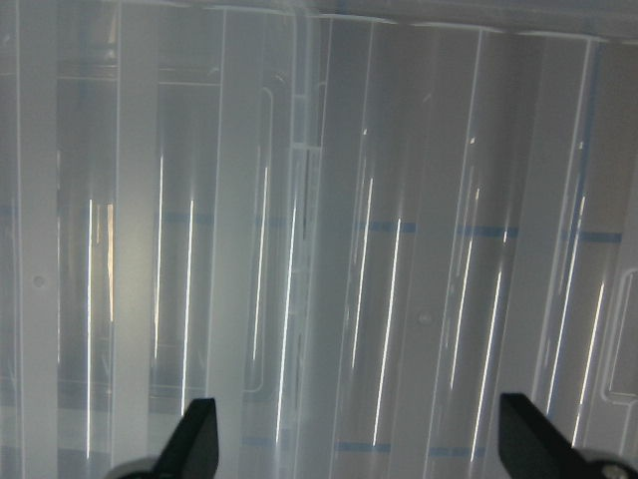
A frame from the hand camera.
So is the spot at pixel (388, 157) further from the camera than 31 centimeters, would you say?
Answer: yep
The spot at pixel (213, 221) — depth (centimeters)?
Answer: Around 45.9 centimeters.
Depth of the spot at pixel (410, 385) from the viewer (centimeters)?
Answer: Roughly 48.5 centimeters from the viewpoint.
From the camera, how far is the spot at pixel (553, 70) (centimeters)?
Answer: 44.1 centimeters, roughly.
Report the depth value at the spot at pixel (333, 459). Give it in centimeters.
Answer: Approximately 49.6 centimeters.
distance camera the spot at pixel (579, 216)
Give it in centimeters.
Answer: It's 46.0 centimeters away.
